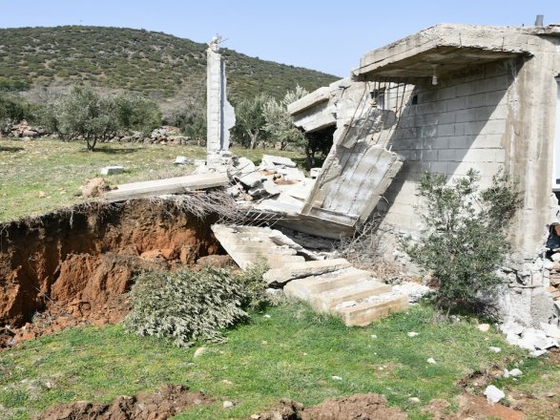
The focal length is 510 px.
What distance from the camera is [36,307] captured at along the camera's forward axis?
319 inches

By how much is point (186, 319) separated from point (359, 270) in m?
3.31

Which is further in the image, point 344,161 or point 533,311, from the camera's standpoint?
point 344,161

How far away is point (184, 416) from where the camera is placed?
4.96 metres

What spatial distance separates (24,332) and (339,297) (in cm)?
464

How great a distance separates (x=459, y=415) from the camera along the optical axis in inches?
200

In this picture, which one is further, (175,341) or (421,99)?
(421,99)

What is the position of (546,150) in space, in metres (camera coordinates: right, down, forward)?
(3.67, -0.82, 6.99)

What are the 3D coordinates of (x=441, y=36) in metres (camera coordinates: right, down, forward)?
(1.98, -2.13, 6.24)

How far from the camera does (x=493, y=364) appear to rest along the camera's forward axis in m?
6.19

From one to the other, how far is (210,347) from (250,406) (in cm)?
187

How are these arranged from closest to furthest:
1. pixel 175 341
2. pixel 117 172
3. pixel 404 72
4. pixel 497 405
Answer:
pixel 497 405
pixel 175 341
pixel 404 72
pixel 117 172

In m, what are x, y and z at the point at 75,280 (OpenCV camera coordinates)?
(-3.38, 1.16, 8.55)

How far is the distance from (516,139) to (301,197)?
4.62 m

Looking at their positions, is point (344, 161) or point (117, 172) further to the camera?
point (117, 172)

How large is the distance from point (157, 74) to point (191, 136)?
2018cm

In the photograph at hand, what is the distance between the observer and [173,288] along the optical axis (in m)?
7.71

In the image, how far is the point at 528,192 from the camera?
7014mm

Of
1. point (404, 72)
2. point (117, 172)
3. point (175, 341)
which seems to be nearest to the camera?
point (175, 341)

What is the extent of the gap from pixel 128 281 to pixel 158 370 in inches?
116

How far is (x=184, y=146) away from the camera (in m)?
26.4

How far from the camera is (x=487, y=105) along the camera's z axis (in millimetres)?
7485

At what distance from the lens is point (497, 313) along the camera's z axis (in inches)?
296
